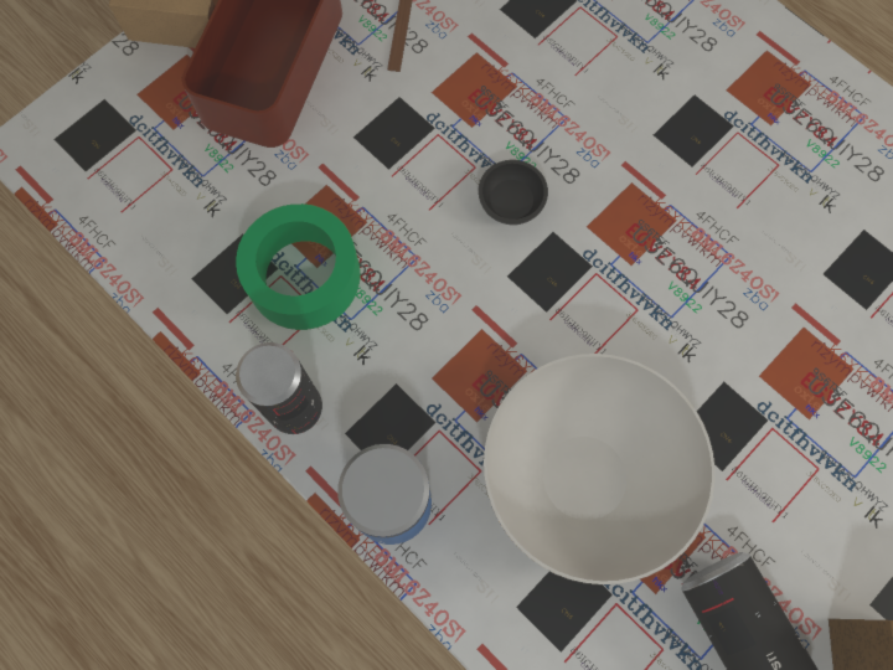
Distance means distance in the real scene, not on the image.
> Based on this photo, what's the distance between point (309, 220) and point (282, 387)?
205 mm
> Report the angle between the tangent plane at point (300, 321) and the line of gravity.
0 deg
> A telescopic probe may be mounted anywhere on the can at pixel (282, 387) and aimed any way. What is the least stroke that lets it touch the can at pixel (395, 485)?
67 mm
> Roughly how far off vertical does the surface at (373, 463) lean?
90 deg
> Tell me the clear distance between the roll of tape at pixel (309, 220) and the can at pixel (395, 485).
149 mm
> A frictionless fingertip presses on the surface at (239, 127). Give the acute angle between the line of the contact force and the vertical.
90 deg
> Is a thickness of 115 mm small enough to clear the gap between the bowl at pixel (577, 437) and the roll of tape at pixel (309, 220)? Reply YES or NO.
YES
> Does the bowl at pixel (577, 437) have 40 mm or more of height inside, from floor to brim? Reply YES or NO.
YES
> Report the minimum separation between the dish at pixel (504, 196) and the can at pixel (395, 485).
257 mm
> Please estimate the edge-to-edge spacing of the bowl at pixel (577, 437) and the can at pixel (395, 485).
47 mm
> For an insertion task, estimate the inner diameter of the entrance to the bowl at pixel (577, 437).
189 mm
